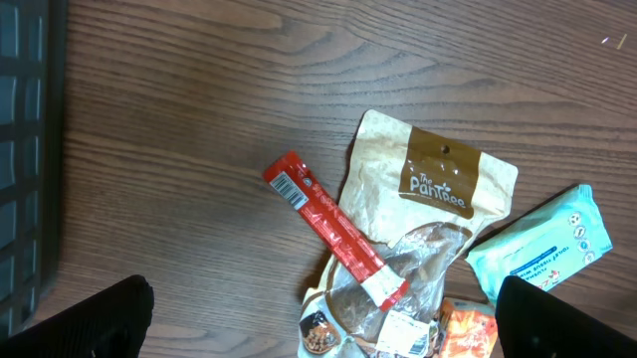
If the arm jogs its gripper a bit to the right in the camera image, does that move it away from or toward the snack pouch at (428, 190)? toward
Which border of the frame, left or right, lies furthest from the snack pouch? left
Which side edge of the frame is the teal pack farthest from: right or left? left
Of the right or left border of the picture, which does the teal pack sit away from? left
